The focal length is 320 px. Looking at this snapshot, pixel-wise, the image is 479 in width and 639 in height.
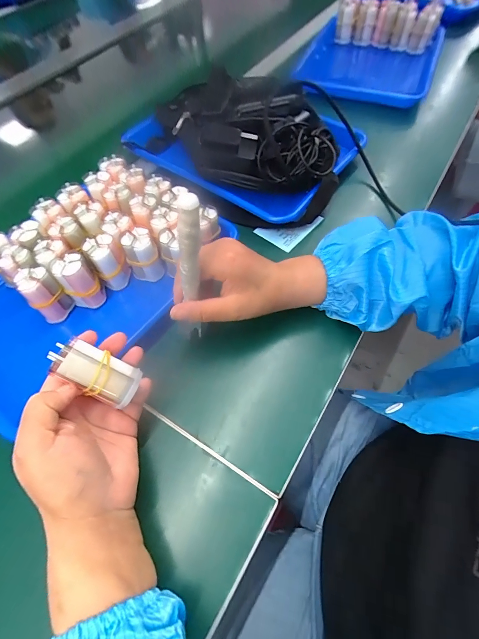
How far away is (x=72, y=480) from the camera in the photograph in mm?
212

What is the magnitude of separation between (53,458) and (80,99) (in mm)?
1740

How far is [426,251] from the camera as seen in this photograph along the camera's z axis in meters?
0.335

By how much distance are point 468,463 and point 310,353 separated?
0.164m

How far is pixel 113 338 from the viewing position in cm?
28.0

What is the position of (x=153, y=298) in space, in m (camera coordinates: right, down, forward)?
(-0.112, -0.027, 0.416)

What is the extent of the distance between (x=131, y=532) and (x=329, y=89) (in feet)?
2.396

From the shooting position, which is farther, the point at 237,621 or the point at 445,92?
the point at 445,92

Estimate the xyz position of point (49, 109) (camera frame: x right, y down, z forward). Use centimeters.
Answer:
(-86.9, -95.8, 146.2)

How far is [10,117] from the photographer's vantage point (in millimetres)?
1450

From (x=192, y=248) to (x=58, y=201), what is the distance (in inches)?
9.75

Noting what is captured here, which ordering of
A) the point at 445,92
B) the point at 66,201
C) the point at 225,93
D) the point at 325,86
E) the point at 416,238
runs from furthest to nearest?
the point at 445,92, the point at 325,86, the point at 225,93, the point at 66,201, the point at 416,238

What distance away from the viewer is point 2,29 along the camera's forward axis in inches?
46.31

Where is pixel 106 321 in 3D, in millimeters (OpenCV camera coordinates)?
(-172, 3, 414)

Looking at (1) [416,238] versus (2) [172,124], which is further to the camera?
(2) [172,124]

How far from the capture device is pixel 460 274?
319 millimetres

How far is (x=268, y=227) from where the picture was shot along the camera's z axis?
44.0cm

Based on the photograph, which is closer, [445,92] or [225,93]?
[225,93]

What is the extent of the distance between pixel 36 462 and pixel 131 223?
26.2 cm

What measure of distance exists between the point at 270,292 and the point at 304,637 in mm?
357

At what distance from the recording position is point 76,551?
208 millimetres

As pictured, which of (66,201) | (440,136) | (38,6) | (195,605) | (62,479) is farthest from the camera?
(38,6)

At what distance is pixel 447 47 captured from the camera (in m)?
0.702
